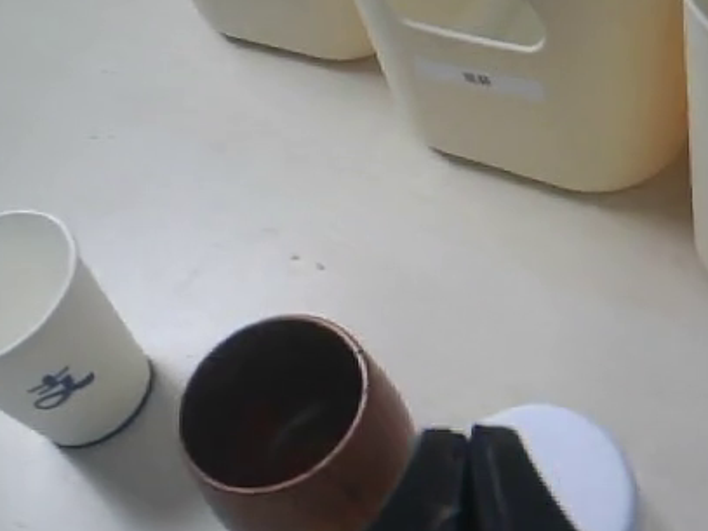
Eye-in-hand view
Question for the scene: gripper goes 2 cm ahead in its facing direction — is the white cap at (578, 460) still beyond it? Yep
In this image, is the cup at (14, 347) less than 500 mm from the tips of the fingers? Yep
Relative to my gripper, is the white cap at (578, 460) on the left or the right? Right.
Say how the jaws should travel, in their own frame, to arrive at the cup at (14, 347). Left by 16.3 cm, down by 6.6 cm, forward by 18.1 cm.
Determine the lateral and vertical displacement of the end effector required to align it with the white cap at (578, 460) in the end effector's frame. Right by 2.2 cm, down by 2.5 cm.
